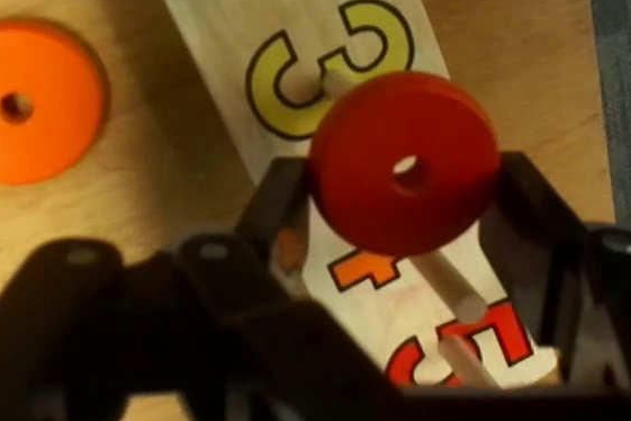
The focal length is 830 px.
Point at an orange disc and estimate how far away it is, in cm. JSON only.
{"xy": [19, 92], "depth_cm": 18.0}
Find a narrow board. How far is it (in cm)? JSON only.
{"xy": [289, 10], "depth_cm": 18.5}
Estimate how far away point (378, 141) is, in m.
0.15
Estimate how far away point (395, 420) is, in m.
0.08
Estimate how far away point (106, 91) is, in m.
0.19
